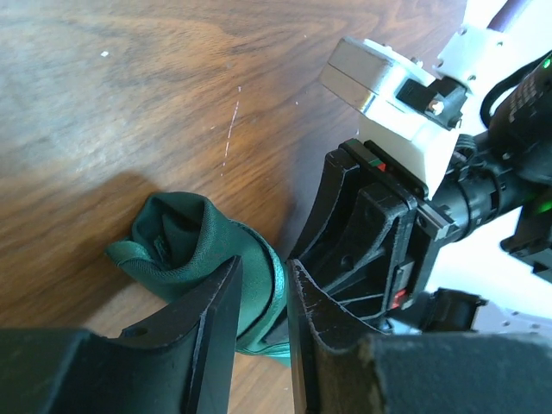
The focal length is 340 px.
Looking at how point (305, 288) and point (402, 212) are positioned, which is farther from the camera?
point (402, 212)

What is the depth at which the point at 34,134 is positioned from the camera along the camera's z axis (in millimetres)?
100

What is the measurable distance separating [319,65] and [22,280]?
19.2cm

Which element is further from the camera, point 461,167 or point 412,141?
point 461,167

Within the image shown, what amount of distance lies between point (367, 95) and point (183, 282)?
10.0 centimetres

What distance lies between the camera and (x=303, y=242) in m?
0.209

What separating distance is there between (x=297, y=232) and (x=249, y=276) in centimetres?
10.4

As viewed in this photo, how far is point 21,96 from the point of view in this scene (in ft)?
0.312

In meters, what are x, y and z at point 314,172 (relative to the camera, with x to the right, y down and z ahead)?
(0.024, -0.027, 0.250)

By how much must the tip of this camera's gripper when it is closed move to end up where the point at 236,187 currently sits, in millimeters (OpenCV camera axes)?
(-16, -36, 34)

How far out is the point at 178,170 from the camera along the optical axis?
5.82 inches

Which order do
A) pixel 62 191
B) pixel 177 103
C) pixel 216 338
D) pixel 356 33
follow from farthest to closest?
pixel 356 33
pixel 177 103
pixel 62 191
pixel 216 338

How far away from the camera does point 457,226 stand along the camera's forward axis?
19.2 centimetres

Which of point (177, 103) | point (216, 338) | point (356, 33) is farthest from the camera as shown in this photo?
point (356, 33)

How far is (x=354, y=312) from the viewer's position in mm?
211

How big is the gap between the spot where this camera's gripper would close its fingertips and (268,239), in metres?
0.076

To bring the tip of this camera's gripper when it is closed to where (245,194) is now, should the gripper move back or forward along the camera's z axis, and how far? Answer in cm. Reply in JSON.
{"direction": "forward", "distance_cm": 4.2}

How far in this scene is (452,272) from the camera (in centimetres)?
80.7

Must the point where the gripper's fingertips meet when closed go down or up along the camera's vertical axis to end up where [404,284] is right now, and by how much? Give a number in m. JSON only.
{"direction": "down", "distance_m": 0.021}

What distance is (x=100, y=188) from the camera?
12.1 cm

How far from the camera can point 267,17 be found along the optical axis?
6.56 inches

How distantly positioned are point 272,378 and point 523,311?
71.7 centimetres

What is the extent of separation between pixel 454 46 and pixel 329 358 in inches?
5.03

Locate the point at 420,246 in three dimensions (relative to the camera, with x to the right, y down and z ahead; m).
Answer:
(0.073, 0.019, 0.176)

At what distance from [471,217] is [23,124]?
213mm

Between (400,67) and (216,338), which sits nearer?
(216,338)

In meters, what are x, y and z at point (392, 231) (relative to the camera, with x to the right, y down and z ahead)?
(0.055, 0.011, 0.165)
